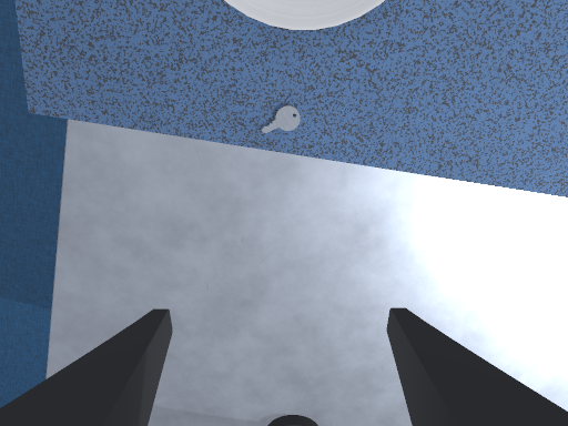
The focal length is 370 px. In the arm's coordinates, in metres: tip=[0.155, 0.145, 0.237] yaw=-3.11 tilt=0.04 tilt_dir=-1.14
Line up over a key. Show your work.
Key: at (284, 120)
Spot straight below the gripper: (283, 135)
Gap right in the picture ≈ 0.001 m
Gap up in the picture ≈ 0.017 m
Picture right, in the arm's axes = (cos(yaw), sin(yaw)) = (cos(-3.11), sin(-3.11)) = (-1.000, -0.032)
Picture up, in the arm's axes = (-sin(yaw), cos(yaw)) = (0.032, -1.000)
Move = gap right * picture right + gap up * picture up = 0.001 * (-1.000, -0.032) + 0.017 * (0.032, -1.000) = (0.000, -0.017) m
Goal = tip + move = (0.155, 0.145) + (0.000, -0.017) = (0.155, 0.128) m
Distance to move = sqrt(0.000^2 + (-0.017)^2) = 0.017 m
Already lined up (within 0.02 m)? 0.017 < 0.02, so yes
